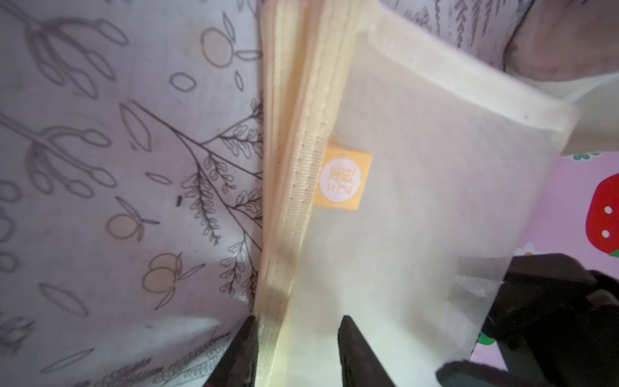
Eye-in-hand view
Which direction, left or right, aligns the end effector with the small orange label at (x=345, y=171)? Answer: right
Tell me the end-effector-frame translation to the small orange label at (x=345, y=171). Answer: right: 0.016 m / up: 0.060 m / forward: 0.017 m
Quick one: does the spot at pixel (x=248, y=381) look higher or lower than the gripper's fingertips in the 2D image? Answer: lower
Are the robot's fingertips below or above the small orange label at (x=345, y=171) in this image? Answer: below
